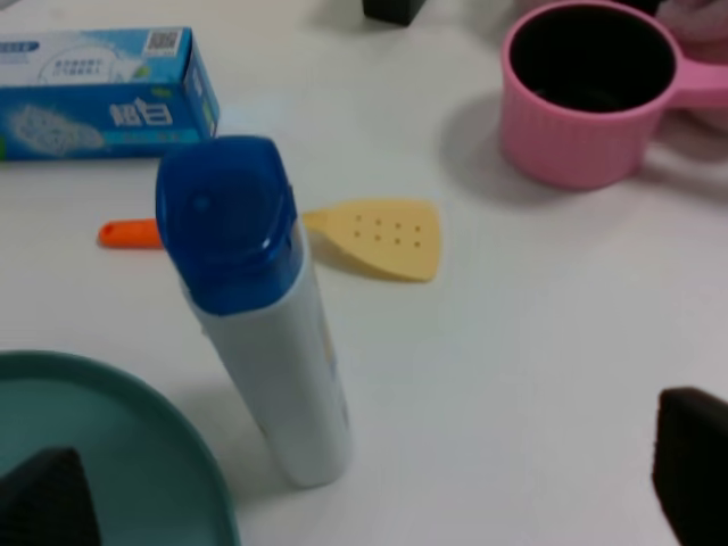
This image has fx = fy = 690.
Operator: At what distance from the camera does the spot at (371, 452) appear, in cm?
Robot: 29.5
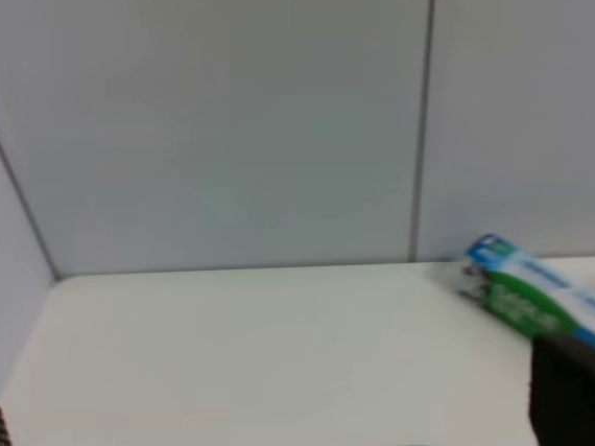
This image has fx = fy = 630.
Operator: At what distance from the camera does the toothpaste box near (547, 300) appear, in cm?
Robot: 57.6
